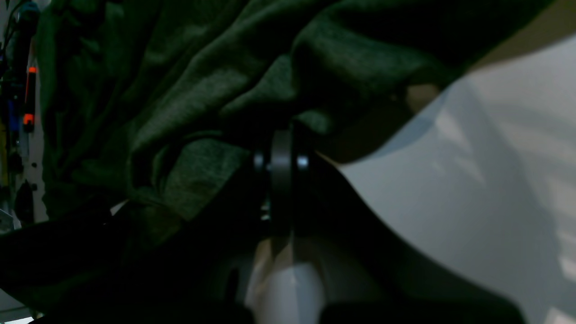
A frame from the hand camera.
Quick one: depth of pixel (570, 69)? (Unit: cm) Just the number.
7.6
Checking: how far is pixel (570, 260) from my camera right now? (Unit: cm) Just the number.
7.7
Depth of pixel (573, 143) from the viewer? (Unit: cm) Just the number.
7.7
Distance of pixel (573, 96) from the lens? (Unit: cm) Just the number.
7.6
